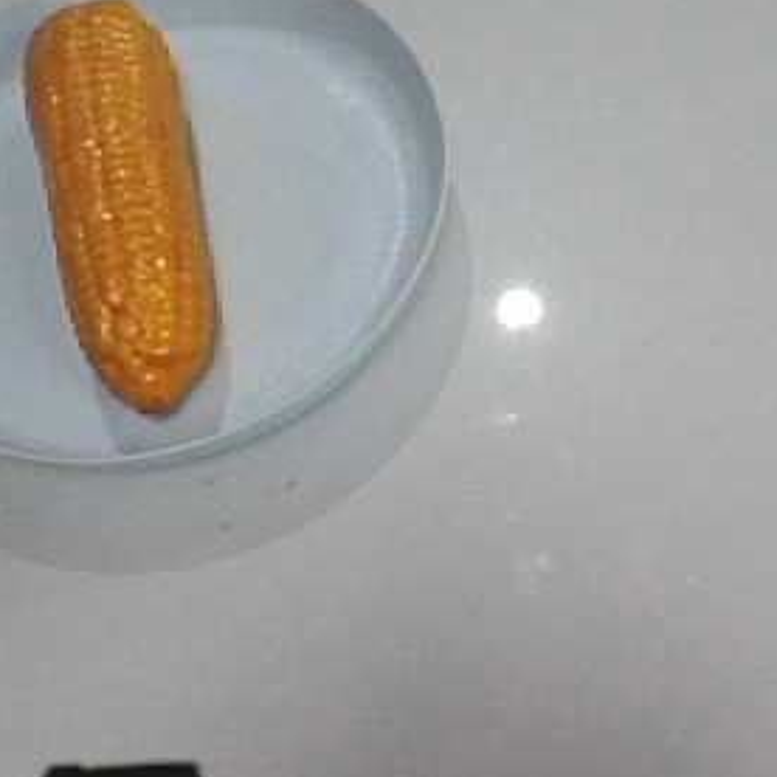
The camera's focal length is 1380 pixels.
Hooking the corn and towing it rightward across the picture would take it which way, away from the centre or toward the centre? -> toward the centre
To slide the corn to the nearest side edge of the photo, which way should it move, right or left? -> left
